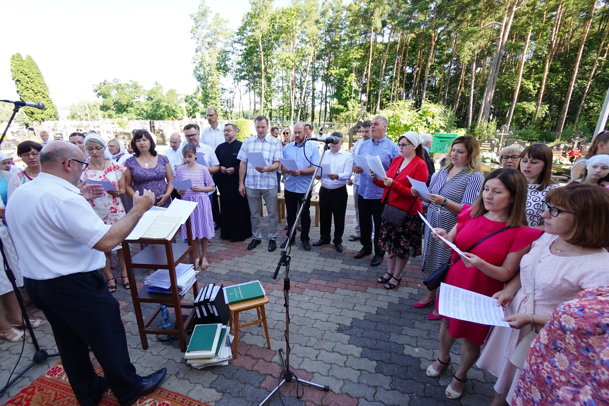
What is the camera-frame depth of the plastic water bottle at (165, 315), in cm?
290.8
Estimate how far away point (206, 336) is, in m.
2.57
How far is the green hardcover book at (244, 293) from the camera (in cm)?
269.1
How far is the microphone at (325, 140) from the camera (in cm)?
268.9
